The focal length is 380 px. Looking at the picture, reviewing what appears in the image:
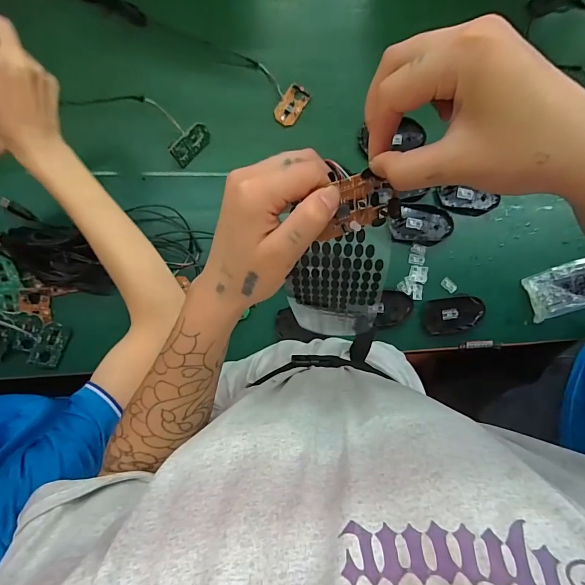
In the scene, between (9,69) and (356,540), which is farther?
(9,69)

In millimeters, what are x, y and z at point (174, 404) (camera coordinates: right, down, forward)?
(-95, 92, 304)

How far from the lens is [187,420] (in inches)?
12.48

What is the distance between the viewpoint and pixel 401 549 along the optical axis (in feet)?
0.529

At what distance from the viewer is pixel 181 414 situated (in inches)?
12.23

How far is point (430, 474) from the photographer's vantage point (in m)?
0.194

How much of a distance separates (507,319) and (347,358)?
0.401m

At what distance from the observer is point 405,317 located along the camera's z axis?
64.8 centimetres

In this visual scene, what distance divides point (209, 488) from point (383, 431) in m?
0.110

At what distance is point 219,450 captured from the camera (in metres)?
0.226

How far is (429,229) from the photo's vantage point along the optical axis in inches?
25.84

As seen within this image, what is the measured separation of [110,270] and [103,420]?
162 millimetres

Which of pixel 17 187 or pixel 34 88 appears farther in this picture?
pixel 17 187

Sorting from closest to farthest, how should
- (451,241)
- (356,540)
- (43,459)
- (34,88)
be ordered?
(356,540) < (43,459) < (34,88) < (451,241)

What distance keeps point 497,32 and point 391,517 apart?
0.235 m

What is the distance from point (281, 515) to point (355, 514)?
3.9 cm

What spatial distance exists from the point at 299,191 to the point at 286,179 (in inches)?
0.44

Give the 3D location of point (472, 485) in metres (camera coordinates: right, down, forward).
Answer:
(0.096, 0.103, 0.186)

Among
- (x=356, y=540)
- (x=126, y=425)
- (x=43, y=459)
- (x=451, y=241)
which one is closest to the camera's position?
(x=356, y=540)

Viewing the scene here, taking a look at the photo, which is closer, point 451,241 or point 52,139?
point 52,139

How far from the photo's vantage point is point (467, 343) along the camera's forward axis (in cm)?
66.3

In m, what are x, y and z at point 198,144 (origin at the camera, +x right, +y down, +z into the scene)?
(-0.145, -0.228, 0.627)

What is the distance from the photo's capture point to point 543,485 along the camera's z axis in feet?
0.607
